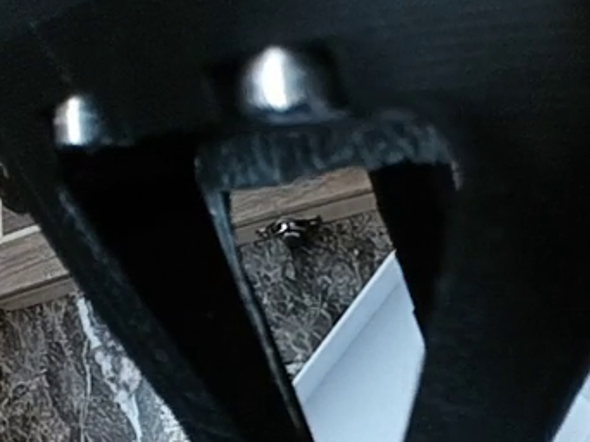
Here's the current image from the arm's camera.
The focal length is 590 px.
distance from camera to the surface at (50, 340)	25.3 cm
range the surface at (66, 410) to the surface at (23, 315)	5.1 cm
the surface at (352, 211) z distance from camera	23.7 cm
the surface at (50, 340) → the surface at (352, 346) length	13.9 cm
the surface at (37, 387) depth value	24.9 cm
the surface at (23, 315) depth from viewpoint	26.0 cm
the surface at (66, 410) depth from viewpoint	24.3 cm
